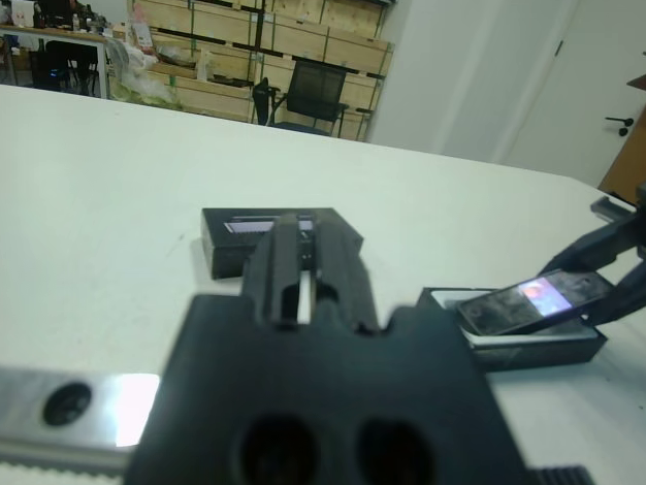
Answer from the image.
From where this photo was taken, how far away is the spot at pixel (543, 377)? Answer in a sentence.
Along the camera's viewing axis, the spot at pixel (543, 377) is 0.182 m out.
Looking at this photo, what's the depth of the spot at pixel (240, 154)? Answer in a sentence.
In this image, the depth of the spot at pixel (240, 154) is roughly 0.431 m.
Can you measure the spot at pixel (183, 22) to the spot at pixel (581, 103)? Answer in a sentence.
In the real scene, the spot at pixel (183, 22) and the spot at pixel (581, 103) are separated by 3.135 m, point to point.
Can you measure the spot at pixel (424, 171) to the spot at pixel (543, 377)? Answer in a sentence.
From the spot at pixel (424, 171) to the spot at pixel (543, 377) it is 0.437 m.
